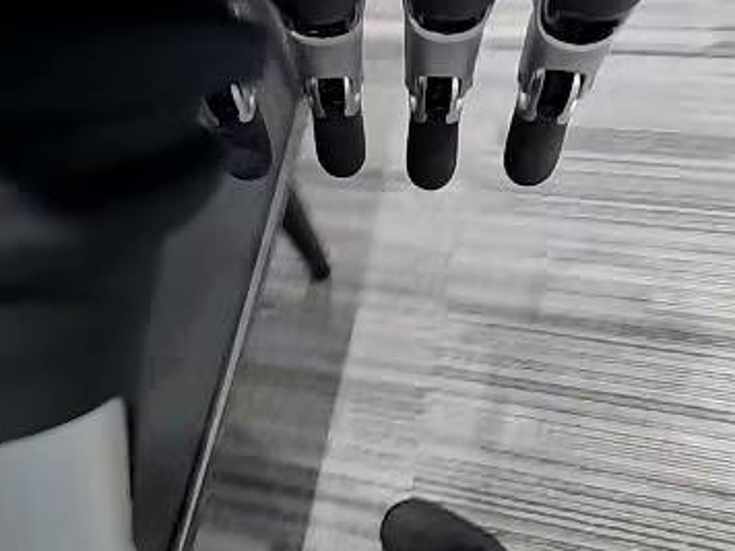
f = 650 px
Give me the range from the camera to the spot at 608,519. In cm, please.
54.6
Give me the range from the camera to the spot at 209,432. In cm, please.
39.5
Give me the range from the camera to the spot at 226,223. In cm, please.
38.2
Give me the range from the camera to the spot at 659,289. In cm, please.
62.0
Give me the range from the camera to the spot at 626,308. In cm, please.
61.9
Give me the range from the camera to the spot at 96,360. In cm, please.
7.0
